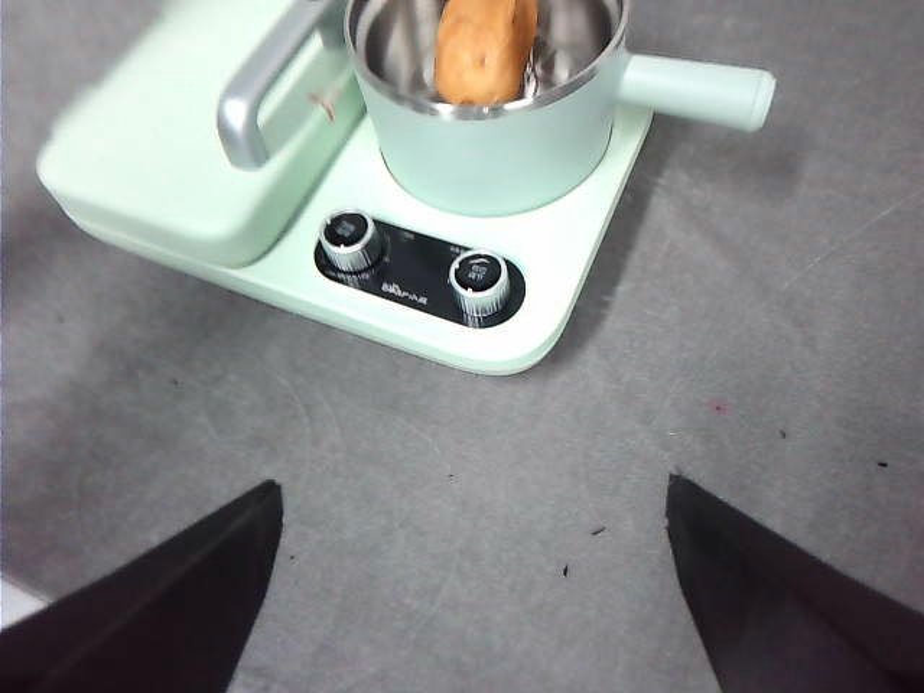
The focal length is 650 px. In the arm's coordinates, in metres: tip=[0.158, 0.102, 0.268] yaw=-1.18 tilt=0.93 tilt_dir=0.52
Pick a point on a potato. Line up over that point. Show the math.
Potato: at (485, 36)
Going straight down, the gripper lands at: (553, 657)
Gap right in the image ≈ -0.012 m
Gap up in the image ≈ 0.294 m
Image right, in the arm's axes = (cos(yaw), sin(yaw)) = (cos(-1.18), sin(-1.18)) = (0.381, -0.925)
Image up, in the arm's axes = (-sin(yaw), cos(yaw)) = (0.925, 0.381)
Move = gap right * image right + gap up * image up = -0.012 * (0.381, -0.925) + 0.294 * (0.925, 0.381) = (0.267, 0.123) m
Target = tip + move = (0.158, 0.102) + (0.267, 0.123) = (0.425, 0.225) m
Distance to move = sqrt(0.267^2 + 0.123^2) = 0.294 m
Already lined up (within 0.02 m)? 0.294 >= 0.02, so no
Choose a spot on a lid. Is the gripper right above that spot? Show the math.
Lid: at (133, 162)
Going straight down, the gripper lands at: (553, 657)
Gap right in the image ≈ -0.238 m
Gap up in the image ≈ 0.268 m
Image right, in the arm's axes = (cos(yaw), sin(yaw)) = (cos(-1.18), sin(-1.18)) = (0.381, -0.925)
Image up, in the arm's axes = (-sin(yaw), cos(yaw)) = (0.925, 0.381)
Move = gap right * image right + gap up * image up = -0.238 * (0.381, -0.925) + 0.268 * (0.925, 0.381) = (0.157, 0.322) m
Target = tip + move = (0.158, 0.102) + (0.157, 0.322) = (0.315, 0.424) m
Distance to move = sqrt(0.157^2 + 0.322^2) = 0.358 m
Lined up (within 0.02 m)? 0.358 >= 0.02, so no
